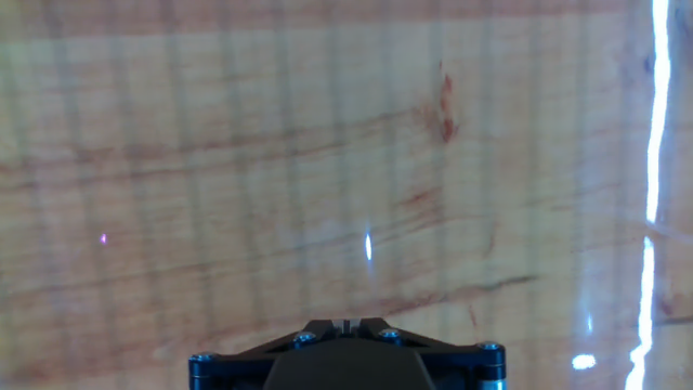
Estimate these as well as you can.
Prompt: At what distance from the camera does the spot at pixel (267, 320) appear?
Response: 42.3 cm

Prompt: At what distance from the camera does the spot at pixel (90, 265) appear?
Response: 39.9 cm

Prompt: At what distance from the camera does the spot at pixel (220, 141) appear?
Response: 38.8 cm

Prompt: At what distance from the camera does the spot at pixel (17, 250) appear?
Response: 39.1 cm

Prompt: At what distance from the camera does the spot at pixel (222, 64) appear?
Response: 37.6 cm

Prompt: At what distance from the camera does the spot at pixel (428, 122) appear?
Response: 40.0 cm

